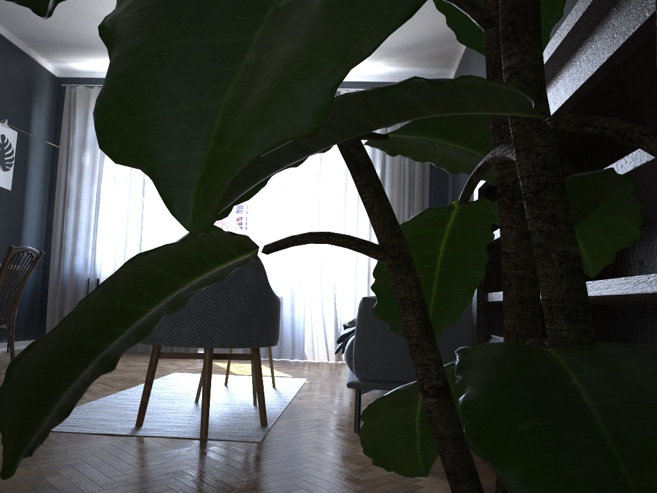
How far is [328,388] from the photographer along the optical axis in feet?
12.3

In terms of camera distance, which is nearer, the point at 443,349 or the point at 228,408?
the point at 443,349

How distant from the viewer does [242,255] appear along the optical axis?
0.31m

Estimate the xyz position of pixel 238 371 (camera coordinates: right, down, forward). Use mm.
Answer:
(-714, 923, 4540)

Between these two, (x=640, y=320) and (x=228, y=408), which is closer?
(x=640, y=320)

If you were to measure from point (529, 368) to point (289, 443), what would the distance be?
7.09 ft

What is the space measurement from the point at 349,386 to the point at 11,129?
4.54 m

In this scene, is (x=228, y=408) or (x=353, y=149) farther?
(x=228, y=408)

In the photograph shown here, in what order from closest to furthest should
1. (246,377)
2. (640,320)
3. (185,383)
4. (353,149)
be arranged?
1. (353,149)
2. (640,320)
3. (185,383)
4. (246,377)

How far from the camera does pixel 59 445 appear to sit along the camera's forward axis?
2.07 meters

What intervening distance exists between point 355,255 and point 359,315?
10.6 ft

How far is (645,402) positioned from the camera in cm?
17

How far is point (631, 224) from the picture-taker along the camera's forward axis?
38cm

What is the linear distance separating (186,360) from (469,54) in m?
3.74

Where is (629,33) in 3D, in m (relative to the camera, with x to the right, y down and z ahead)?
(0.54, -0.40, 1.02)

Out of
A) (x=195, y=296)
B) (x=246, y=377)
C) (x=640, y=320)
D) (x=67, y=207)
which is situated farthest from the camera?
(x=67, y=207)

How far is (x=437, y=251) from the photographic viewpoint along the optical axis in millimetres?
365

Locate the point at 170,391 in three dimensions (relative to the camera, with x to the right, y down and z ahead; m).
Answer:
(-0.94, 0.81, 3.36)

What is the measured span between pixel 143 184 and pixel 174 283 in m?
5.94

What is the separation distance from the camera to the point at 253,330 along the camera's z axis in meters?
2.38

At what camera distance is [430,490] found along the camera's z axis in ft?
5.59

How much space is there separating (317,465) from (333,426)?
641mm

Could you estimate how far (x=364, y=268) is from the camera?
571cm
